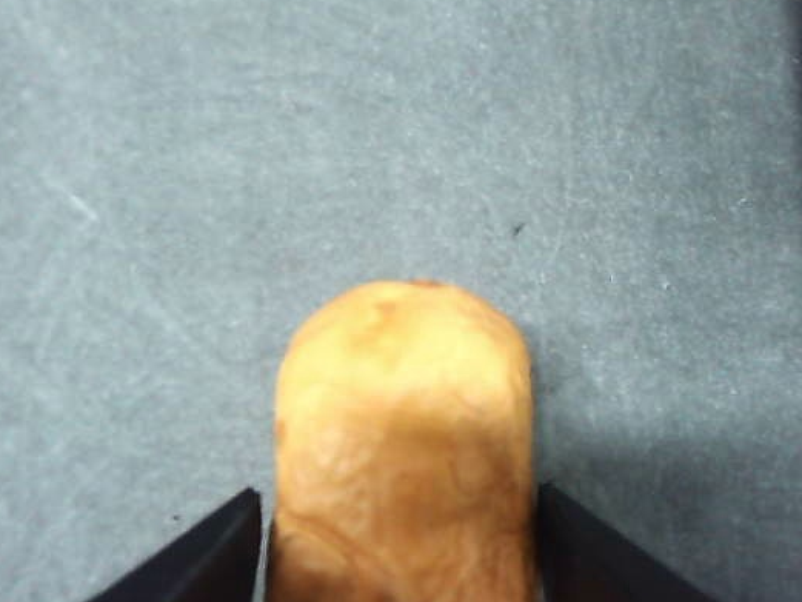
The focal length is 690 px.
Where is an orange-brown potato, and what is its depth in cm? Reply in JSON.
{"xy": [402, 485], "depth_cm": 10.9}
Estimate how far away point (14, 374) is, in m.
0.149
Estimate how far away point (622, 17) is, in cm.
16.7
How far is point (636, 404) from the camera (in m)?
0.163
